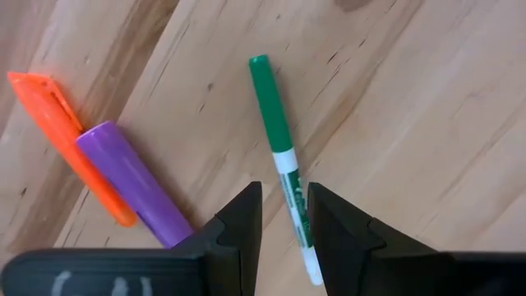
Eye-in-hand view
In the tool frame, what is the left/right and up/down move toward the green marker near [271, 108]? Report lengths in centimeters.
=> 0.7 cm to the left, then 3.2 cm up
I need to point straight at the magenta cap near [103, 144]. How much left/right, how much up/down? Report lengths in centimeters.
=> 8.1 cm to the left, then 1.9 cm up
how far do the fingers have to go forward to get to the green marker
Report lengths in centimeters.
=> 2.6 cm
